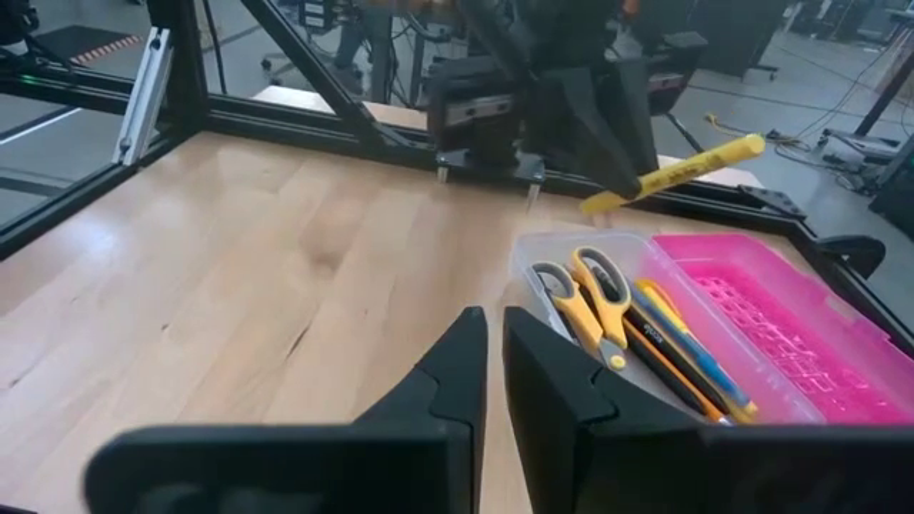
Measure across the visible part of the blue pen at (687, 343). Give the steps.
Real size ≈ 12.3 cm
Edges: (632, 287), (754, 411)
Apparent size = sqrt((754 - 632)^2 + (411 - 287)^2) = 174 px
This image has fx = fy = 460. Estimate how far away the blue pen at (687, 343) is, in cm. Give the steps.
Distance = focal length * real size / apparent size = 460 * 12.3 / 174 = 32.5 cm
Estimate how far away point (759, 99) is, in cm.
420.8
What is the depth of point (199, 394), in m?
0.271
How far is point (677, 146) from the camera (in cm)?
315.7
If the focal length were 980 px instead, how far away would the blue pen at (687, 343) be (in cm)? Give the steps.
Distance = focal length * real size / apparent size = 980 * 12.3 / 174 = 69.3 cm
